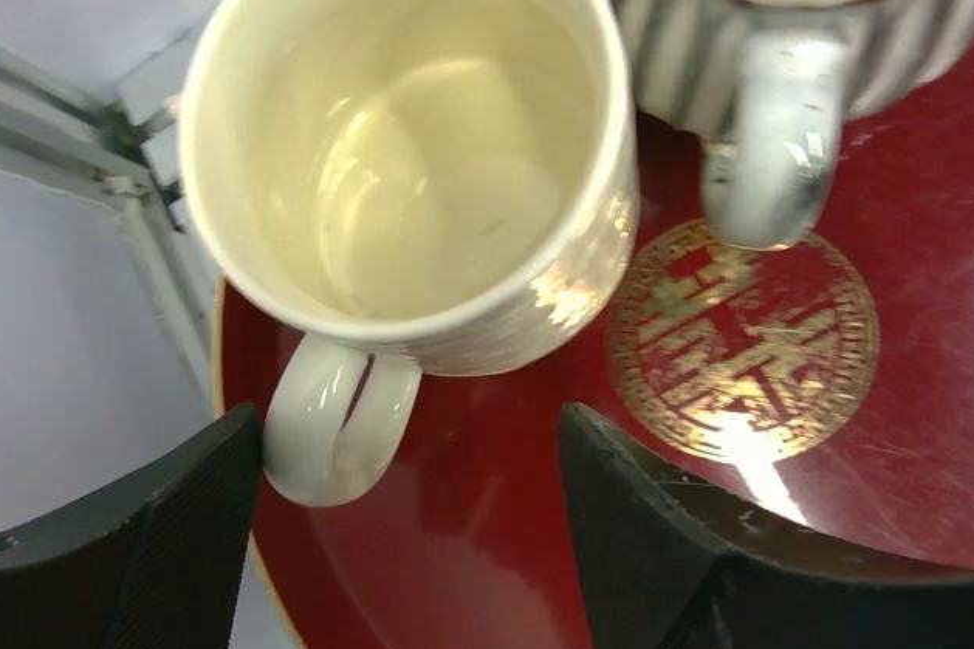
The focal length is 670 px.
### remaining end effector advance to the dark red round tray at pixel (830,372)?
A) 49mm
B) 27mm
B

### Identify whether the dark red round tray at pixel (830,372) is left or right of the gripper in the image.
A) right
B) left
A

